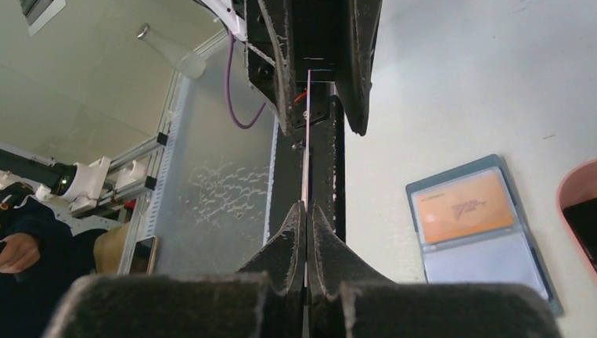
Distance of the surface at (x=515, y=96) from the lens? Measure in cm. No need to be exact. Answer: 36 cm
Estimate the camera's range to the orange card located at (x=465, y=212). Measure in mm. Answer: 336 mm
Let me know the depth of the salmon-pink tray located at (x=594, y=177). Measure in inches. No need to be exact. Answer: 10 in
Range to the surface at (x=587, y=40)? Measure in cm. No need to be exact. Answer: 34 cm
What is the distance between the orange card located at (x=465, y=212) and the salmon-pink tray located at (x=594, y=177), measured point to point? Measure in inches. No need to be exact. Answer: 4 in
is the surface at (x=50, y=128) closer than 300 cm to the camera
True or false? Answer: true
